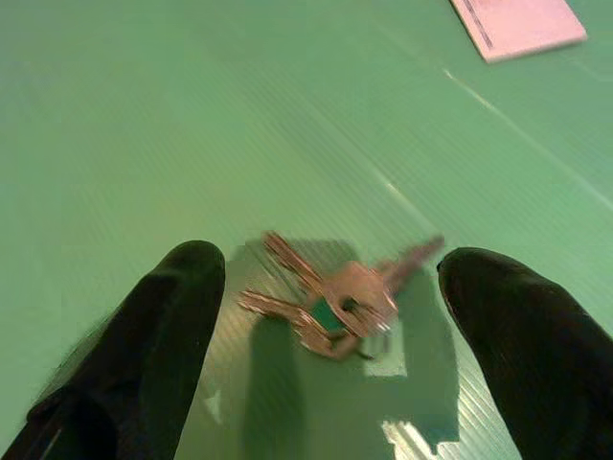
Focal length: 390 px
How far away from the viewer does the point at (524, 324) sit in meters?
=> roughly 0.070 m
does the point at (465, 49) sit further than 0.11 m away from the lens
Return a boolean.
=> true
how far away is the point at (236, 195) from the camera in this shot
Give it in meters.
=> roughly 0.161 m
depth from camera for the point at (442, 417)
Give it in meters.
=> roughly 0.123 m
Along the viewing direction, how far away is the point at (444, 388) in meters?
=> roughly 0.126 m
Any idea how far the point at (442, 417) is from the point at (444, 388) in meters?
=> roughly 0.009 m
